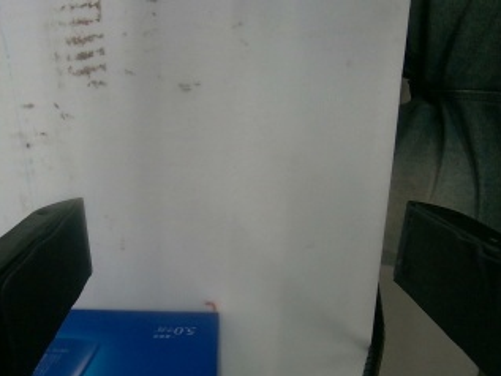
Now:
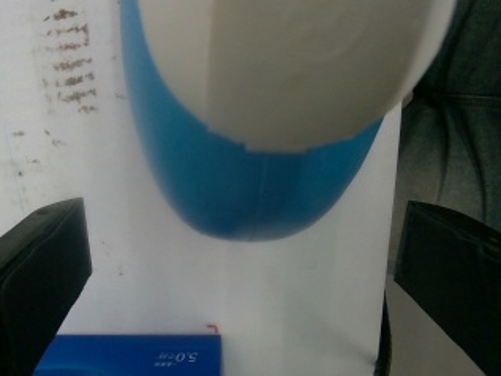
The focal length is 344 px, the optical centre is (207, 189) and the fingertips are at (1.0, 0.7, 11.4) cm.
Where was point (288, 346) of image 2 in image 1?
[284, 328]
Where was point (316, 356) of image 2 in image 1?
[311, 339]
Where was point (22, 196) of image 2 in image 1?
[29, 168]
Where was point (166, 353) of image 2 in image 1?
[165, 326]
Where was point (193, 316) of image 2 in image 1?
[192, 293]
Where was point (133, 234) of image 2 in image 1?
[136, 210]
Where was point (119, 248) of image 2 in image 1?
[121, 224]
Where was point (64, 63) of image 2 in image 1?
[75, 38]
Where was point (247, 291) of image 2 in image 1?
[246, 270]
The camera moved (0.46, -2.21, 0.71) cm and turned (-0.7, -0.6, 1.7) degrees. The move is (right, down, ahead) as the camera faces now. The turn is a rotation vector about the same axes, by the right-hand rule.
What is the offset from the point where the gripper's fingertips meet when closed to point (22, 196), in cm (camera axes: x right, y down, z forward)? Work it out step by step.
In image 1: (29, 168)
Lens distortion: small
Corrected for the turn = (29, 168) rotated by (0.7, 0.6, -1.7) degrees = (33, 169)
Disparity in y = 169 − 196 = -27 px
Pixels from centre = 169 − 189 = -20 px
Depth = (focal length × move down − pixels from centre × move ahead) ÷ disparity = (344 × (-2.21) − (-20) × 0.71) ÷ (-27) = (-760.24 − (-14.2)) ÷ (-27) = -746.04 ÷ (-27) = 27.6 cm
Right of the camera = (x − centre x) × depth ÷ focal length = (22 − 207) × 27.6 ÷ 344 = -14.8 cm
Down from the camera = (y − centre y) × depth ÷ focal length = (196 − 189) × 27.6 ÷ 344 = 0.6 cm
From the fingertips = (right, down, depth) − fingertips = (-14.8, 0.6, 27.6) − (1.0, 0.7, 11.4) = (-15.8, -0.1, 16.2) cm
Is that point where the fingertips would close? no
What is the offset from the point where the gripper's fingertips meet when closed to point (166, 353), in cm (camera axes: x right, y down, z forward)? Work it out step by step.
In image 1: (165, 326)
Lens distortion: small
Corrected for the turn = (165, 326) rotated by (0.7, 0.6, -1.7) degrees = (173, 322)
Disparity in y = 322 − 353 = -31 px
Pixels from centre = 322 − 189 = 133 px
Depth = (focal length × move down − pixels from centre × move ahead) ÷ disparity = (344 × (-2.21) − 133 × 0.71) ÷ (-31) = (-760.24 − 94.43) ÷ (-31) = -854.67 ÷ (-31) = 27.6 cm
Right of the camera = (x − centre x) × depth ÷ focal length = (166 − 207) × 27.6 ÷ 344 = -3.3 cm
Down from the camera = (y − centre y) × depth ÷ focal length = (353 − 189) × 27.6 ÷ 344 = 13.2 cm
From the fingertips = (right, down, depth) − fingertips = (-3.3, 13.2, 27.6) − (1.0, 0.7, 11.4) = (-4.3, 12.5, 16.2) cm
Is that point where the fingertips would close? no
